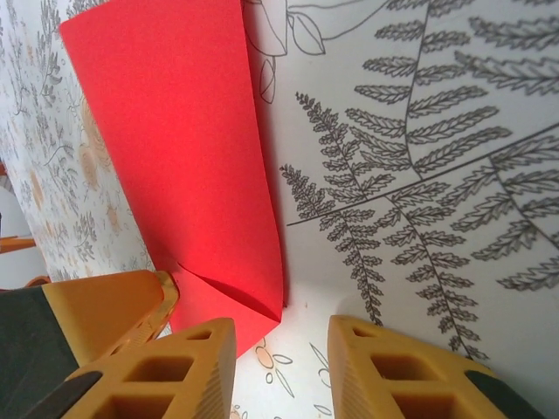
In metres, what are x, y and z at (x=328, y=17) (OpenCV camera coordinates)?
(0.010, -0.038, 0.068)

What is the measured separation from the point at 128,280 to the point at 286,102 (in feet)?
0.330

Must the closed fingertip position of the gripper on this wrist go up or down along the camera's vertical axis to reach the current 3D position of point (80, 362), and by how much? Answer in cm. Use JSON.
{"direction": "down", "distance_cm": 1.9}

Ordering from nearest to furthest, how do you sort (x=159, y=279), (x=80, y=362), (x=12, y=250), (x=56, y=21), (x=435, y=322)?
(x=435, y=322) < (x=80, y=362) < (x=159, y=279) < (x=56, y=21) < (x=12, y=250)

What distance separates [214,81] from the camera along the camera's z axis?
0.096 metres

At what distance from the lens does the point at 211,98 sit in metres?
0.099

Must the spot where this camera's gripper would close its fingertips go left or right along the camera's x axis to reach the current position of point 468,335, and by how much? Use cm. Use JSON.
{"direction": "right", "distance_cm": 3.6}

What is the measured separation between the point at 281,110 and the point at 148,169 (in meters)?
0.077

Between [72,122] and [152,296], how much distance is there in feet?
0.457

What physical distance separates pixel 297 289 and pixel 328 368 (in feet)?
0.076

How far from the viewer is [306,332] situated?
0.104m

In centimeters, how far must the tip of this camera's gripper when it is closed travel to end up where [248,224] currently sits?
3.3

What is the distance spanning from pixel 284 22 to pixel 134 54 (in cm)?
6.8

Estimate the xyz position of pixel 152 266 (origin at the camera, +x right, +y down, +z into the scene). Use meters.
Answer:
(-0.069, 0.031, 0.185)

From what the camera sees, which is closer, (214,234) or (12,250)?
(214,234)

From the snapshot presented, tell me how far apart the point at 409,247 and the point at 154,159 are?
0.102 metres

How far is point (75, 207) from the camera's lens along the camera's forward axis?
0.276 m

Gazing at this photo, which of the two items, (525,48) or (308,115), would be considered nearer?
(525,48)

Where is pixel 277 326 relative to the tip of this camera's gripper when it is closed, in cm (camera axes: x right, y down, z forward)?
(-0.2, 0.6, 2.2)

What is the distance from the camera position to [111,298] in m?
0.131

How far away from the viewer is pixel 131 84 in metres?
0.126

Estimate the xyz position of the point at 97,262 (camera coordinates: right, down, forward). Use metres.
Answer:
(-0.149, 0.043, 0.278)

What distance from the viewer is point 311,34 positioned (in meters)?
0.072

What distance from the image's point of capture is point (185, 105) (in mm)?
109

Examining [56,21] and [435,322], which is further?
[56,21]

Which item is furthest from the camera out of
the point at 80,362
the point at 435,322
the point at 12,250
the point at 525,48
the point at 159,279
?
the point at 12,250

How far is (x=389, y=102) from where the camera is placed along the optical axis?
65 millimetres
